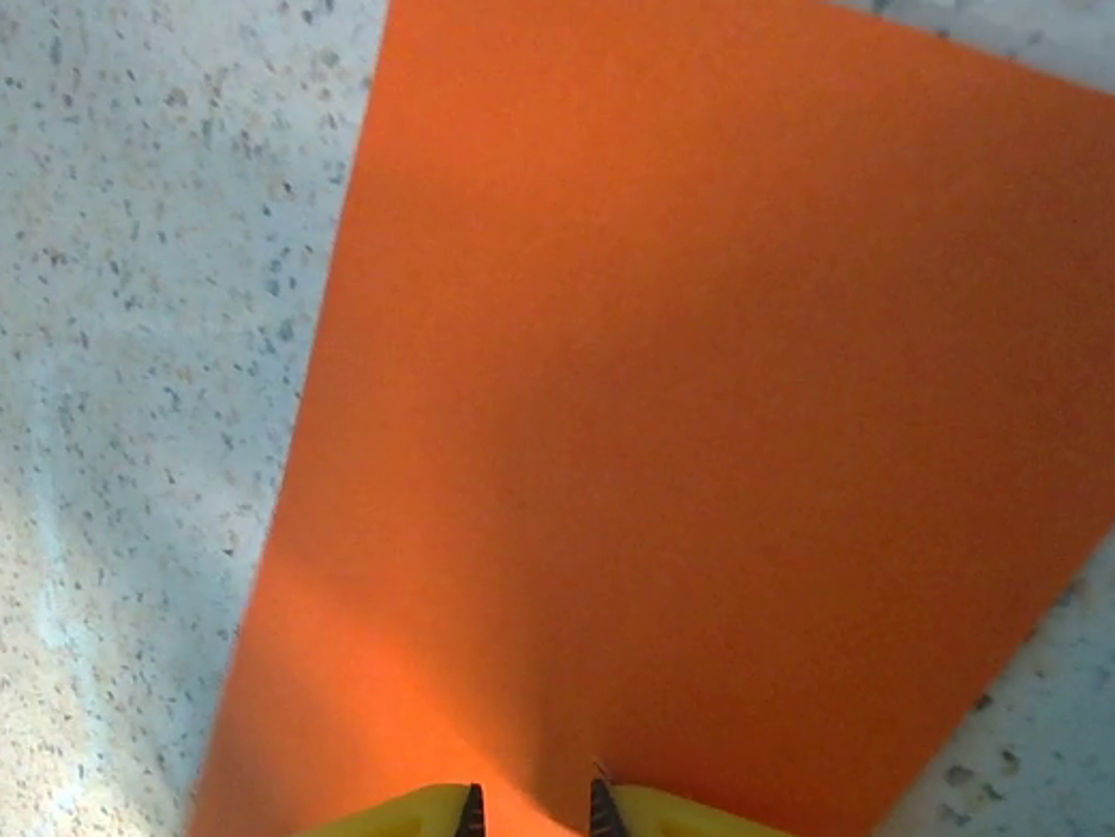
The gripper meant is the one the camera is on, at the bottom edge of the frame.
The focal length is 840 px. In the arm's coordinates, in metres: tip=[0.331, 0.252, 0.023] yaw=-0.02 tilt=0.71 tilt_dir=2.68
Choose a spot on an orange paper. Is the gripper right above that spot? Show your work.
Orange paper: pixel (762, 335)
Spot straight below the gripper: (583, 793)
Offset right in the image ≈ 0.021 m
Offset up in the image ≈ 0.053 m
Image right, in the arm's axes = (cos(yaw), sin(yaw)) = (cos(-0.02), sin(-0.02)) = (1.000, -0.020)
Image up, in the arm's axes = (-sin(yaw), cos(yaw)) = (0.020, 1.000)
Move = offset right · image right + offset up · image up = 0.021 · (1.000, -0.020) + 0.053 · (0.020, 1.000) = (0.022, 0.053) m
Goal = tip + move = (0.331, 0.252) + (0.022, 0.053) = (0.353, 0.305) m
Distance to move = √(0.022² + 0.053²) = 0.057 m
Lined up (within 0.02 m)? 0.057 ≥ 0.02, so no
